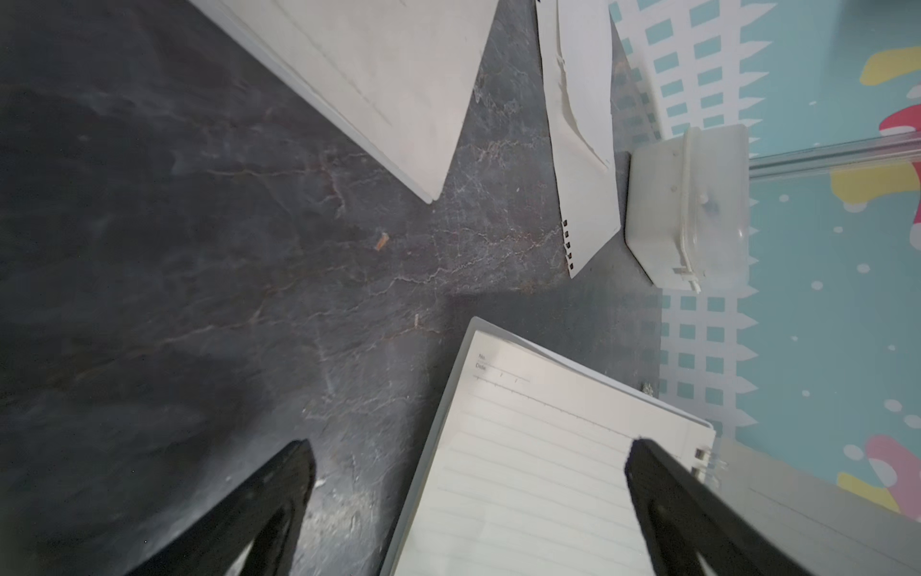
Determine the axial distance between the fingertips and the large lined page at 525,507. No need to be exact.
0.03 meters
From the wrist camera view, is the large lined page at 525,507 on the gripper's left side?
no
